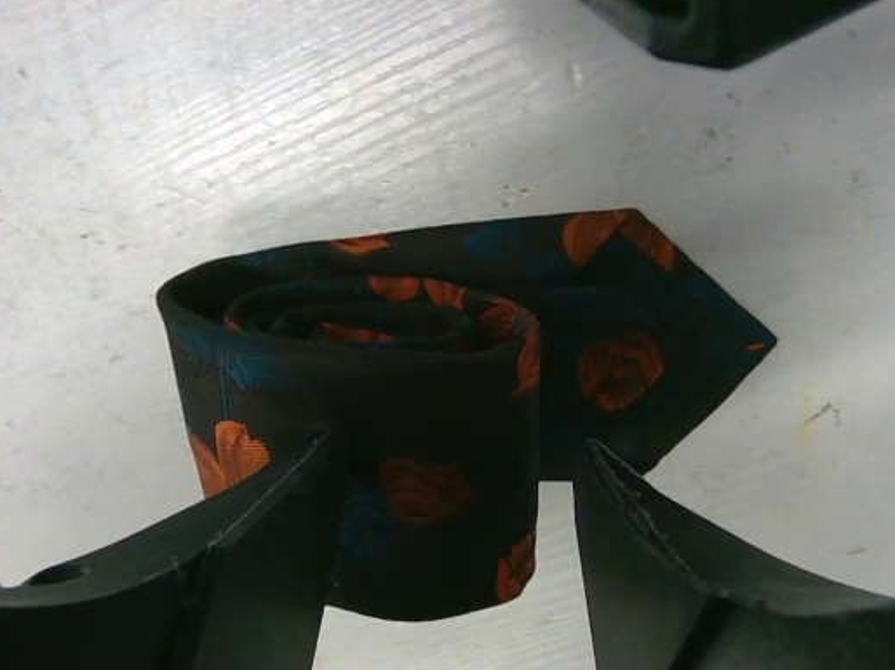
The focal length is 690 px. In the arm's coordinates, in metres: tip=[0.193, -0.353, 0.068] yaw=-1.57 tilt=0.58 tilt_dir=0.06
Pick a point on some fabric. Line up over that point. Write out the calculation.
Fabric: pixel (516, 380)
Going straight down, the gripper lands at: (457, 450)
Offset right in the image ≈ 0.012 m
Offset up in the image ≈ 0.017 m
Image right, in the arm's axes = (cos(yaw), sin(yaw)) = (cos(-1.57), sin(-1.57)) = (0.001, -1.000)
Image up, in the arm's axes = (-sin(yaw), cos(yaw)) = (1.000, 0.001)
Move = offset right × image right + offset up × image up = 0.012 × (0.001, -1.000) + 0.017 × (1.000, 0.001) = (0.017, -0.012) m
Goal = tip + move = (0.193, -0.353) + (0.017, -0.012) = (0.210, -0.365) m
Distance to move = √(0.017² + (-0.012)²) = 0.021 m
Already lined up (within 0.02 m)? 0.021 ≥ 0.02, so no
